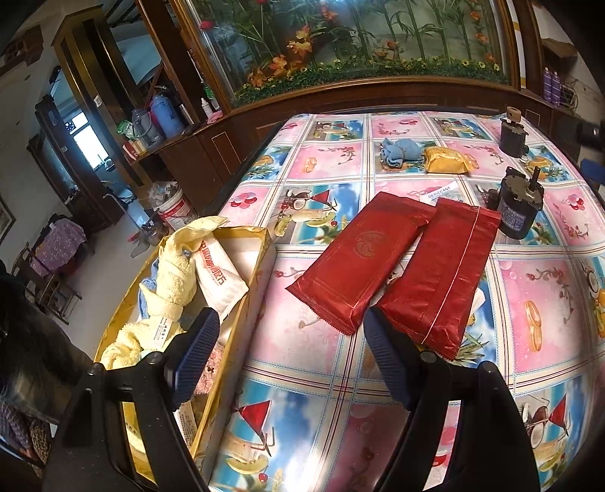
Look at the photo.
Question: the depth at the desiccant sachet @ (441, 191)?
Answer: I'd estimate 257 millimeters.

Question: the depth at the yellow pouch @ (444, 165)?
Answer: I'd estimate 278 millimeters.

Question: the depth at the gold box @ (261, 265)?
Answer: I'd estimate 239 millimeters.

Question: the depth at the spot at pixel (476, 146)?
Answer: I'd estimate 312 millimeters.

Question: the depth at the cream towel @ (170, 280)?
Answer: I'd estimate 211 millimeters.

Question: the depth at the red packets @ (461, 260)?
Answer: I'd estimate 168 millimeters.

